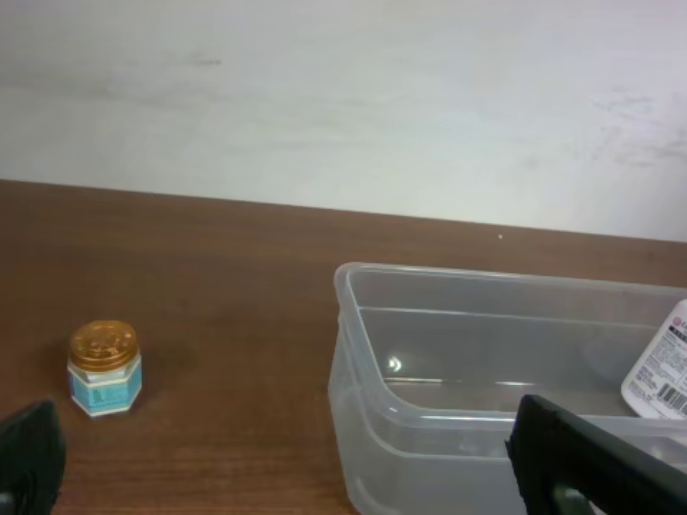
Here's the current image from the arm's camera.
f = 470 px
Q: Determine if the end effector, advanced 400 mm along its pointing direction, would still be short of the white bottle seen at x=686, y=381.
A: No
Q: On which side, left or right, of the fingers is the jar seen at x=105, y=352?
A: Left
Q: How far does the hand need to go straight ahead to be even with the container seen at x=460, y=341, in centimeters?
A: 21.7 cm
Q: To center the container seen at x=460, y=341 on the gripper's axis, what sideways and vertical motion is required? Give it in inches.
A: Right by 5.0 in; down by 5.4 in
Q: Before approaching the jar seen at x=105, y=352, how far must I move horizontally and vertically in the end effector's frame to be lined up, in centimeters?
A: Left by 11.1 cm; down by 10.0 cm
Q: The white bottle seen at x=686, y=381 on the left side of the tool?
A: No
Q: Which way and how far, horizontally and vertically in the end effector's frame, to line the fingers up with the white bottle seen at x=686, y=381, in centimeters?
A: Right by 28.6 cm; down by 15.4 cm
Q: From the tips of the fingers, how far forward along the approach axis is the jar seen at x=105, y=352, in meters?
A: 0.153 m
